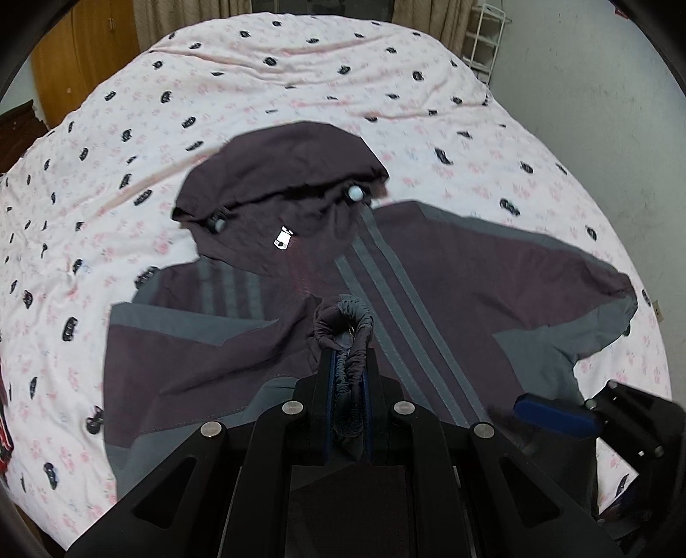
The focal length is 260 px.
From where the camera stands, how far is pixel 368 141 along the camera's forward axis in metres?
0.34

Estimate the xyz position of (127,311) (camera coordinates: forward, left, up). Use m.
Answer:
(0.156, 0.172, -0.017)

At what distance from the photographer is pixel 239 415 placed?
0.461 ft

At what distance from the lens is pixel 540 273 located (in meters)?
0.22

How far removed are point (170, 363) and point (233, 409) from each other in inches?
2.23

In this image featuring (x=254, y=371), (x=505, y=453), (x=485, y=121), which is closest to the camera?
(x=505, y=453)

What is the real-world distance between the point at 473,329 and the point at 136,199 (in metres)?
0.43

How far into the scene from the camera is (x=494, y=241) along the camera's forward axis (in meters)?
0.22

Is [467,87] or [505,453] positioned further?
[467,87]

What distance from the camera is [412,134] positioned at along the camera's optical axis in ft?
1.20

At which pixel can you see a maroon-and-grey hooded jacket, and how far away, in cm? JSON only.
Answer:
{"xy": [428, 275], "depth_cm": 20.4}

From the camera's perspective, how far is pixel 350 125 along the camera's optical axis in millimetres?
354

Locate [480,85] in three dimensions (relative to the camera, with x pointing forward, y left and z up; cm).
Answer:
(50.4, -39.3, 58.6)

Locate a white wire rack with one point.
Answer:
(486, 39)

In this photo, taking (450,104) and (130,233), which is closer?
(130,233)

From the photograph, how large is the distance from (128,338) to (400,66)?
2.334 feet

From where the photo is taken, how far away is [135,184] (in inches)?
10.53

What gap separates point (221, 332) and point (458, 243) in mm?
207

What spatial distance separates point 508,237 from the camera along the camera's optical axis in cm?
22.7
